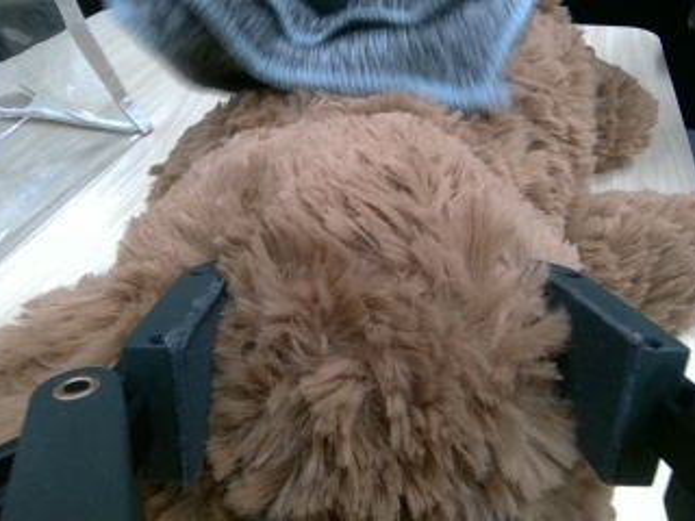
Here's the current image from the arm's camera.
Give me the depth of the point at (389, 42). Estimated at 6.4 in.
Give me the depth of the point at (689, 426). Estimated at 2.5 in.
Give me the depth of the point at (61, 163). Estimated at 12.6 in.
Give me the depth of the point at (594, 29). Estimated at 16.6 in.
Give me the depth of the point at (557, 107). Estimated at 7.0 in.
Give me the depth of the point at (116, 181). Estimated at 11.8 in.
